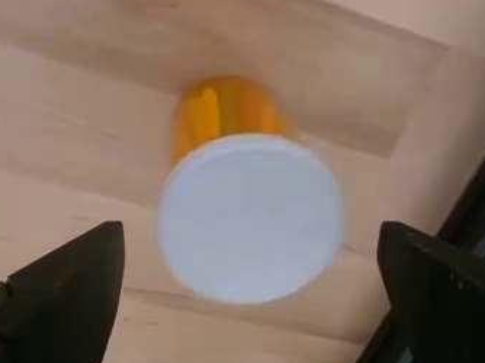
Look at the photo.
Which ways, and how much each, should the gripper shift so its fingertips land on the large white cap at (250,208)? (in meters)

left by 0.002 meters; up by 0.007 meters; forward by 0.001 meters

